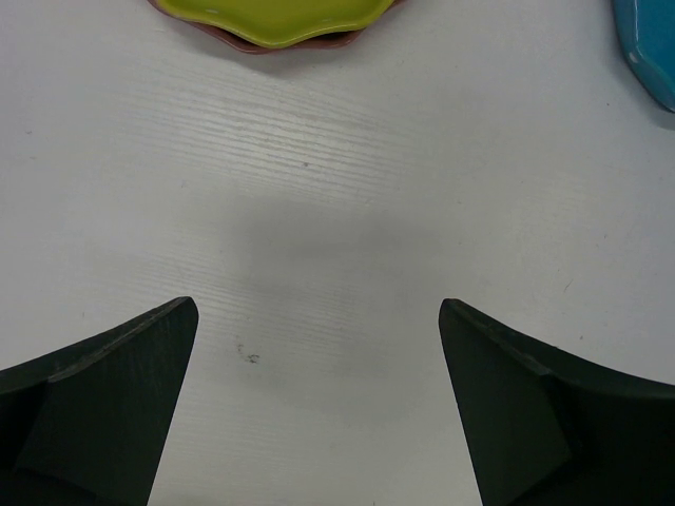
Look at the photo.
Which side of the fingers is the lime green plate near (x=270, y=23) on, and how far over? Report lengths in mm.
27mm to the left
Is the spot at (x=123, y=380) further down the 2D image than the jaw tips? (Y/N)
Y
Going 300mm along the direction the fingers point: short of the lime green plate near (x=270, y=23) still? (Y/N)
N
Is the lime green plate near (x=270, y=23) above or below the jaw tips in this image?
above
